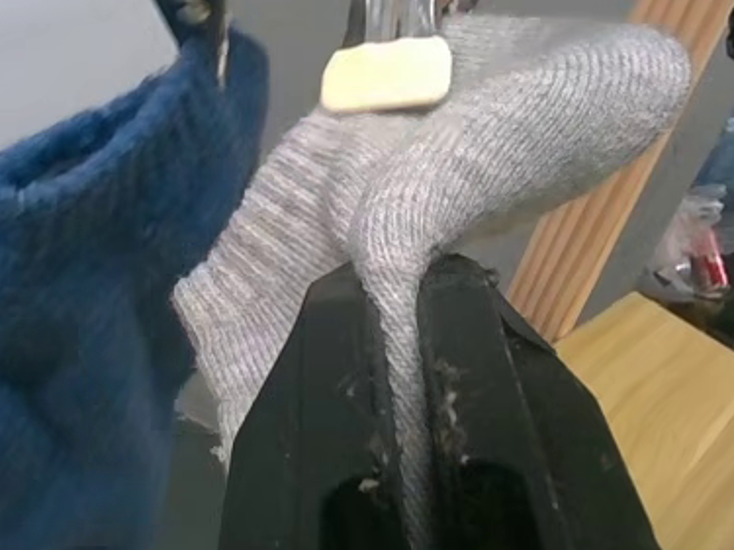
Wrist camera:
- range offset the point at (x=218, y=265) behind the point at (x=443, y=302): 46 mm
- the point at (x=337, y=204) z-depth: 107 mm
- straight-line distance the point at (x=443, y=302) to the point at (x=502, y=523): 26 mm
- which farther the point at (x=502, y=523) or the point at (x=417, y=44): The point at (x=417, y=44)
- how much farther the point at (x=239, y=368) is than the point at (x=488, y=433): 55 mm
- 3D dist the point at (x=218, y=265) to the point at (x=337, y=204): 30 mm
